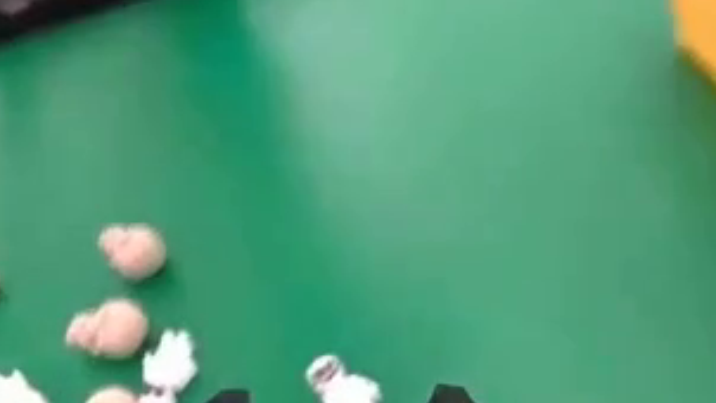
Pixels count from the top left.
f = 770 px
> Identify whichever of pixel (520, 117) and pixel (638, 214) lies farther from the camera. Reply in plain English.
Pixel (520, 117) sits farther back.
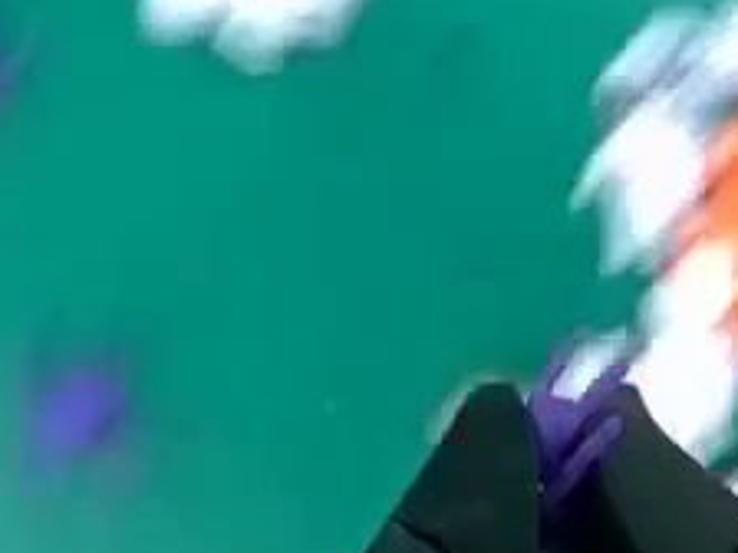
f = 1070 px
> Identify whichever of pixel (433, 288) and pixel (581, 492) lies farther from the camera. Reply in plain English.
Pixel (433, 288) sits farther back.
